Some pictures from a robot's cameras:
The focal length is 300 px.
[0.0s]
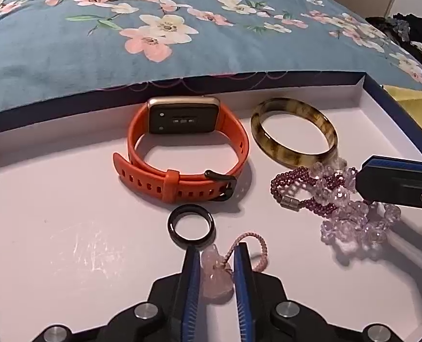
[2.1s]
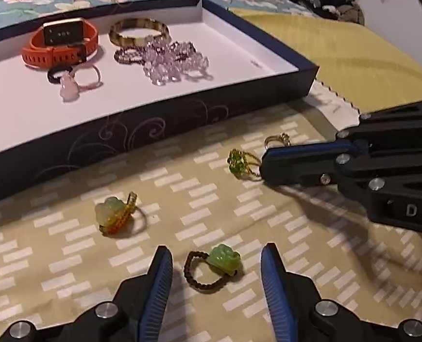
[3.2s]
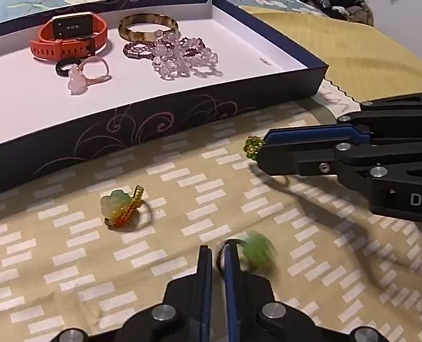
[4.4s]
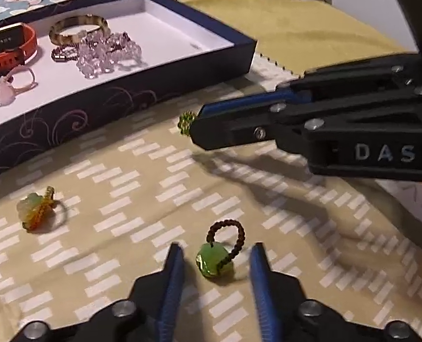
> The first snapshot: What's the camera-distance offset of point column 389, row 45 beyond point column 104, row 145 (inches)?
19.9 in.
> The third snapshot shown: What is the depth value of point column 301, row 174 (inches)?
5.8 in.
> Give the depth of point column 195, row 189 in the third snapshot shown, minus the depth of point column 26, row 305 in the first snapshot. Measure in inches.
2.2 in.
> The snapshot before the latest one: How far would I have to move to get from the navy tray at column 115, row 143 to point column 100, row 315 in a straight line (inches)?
3.7 in.
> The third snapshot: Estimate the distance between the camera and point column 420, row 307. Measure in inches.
5.0 in.
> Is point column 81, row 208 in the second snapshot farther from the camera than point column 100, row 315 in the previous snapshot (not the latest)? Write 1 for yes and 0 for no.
1
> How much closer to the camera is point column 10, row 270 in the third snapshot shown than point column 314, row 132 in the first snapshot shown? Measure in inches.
3.9 in.
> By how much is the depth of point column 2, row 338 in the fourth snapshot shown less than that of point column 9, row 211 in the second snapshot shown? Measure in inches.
1.7 in.
